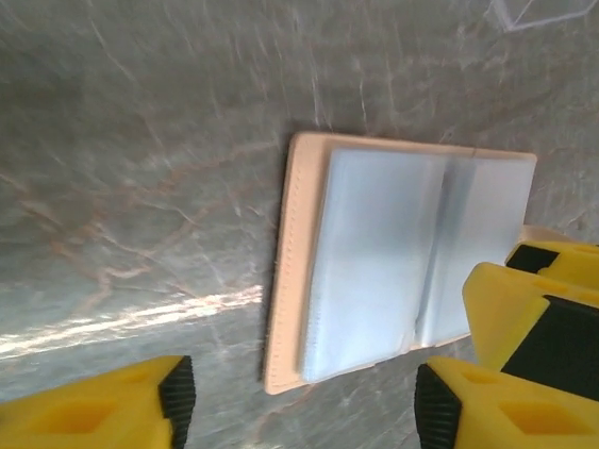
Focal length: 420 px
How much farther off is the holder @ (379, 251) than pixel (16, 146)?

Roughly 7.0 centimeters farther from the camera.

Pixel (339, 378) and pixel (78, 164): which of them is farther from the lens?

Pixel (339, 378), it's more distant.

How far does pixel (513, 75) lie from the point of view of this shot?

Maybe 20.3 centimeters.

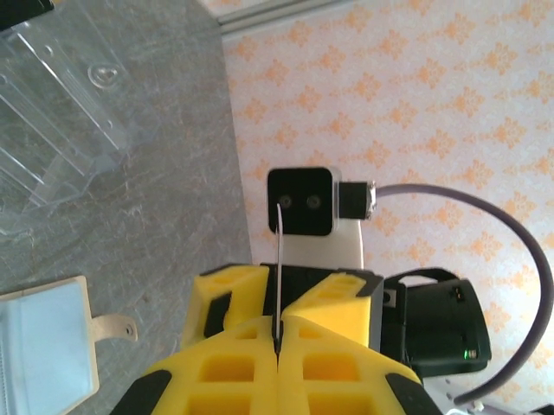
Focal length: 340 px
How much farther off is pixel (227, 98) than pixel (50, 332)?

Roughly 44.0 centimeters farther from the camera.

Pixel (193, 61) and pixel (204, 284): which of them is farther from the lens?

Pixel (193, 61), it's more distant.

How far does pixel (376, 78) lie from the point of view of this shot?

Maybe 68.8 centimeters.

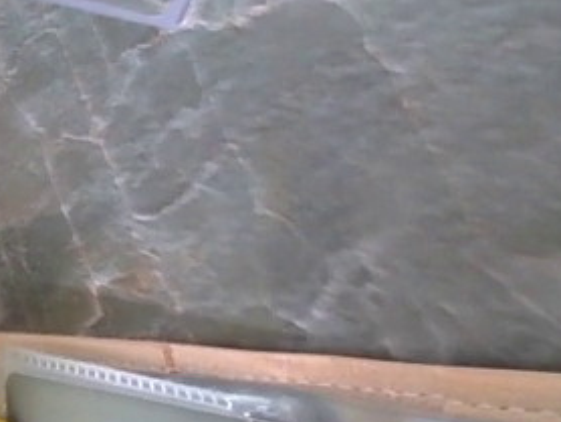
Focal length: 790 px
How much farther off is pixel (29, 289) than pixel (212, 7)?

Roughly 3.7 centimeters farther from the camera.

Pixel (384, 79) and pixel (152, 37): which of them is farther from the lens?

Pixel (152, 37), it's more distant.

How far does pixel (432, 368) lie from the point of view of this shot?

Maybe 8.0 centimeters.

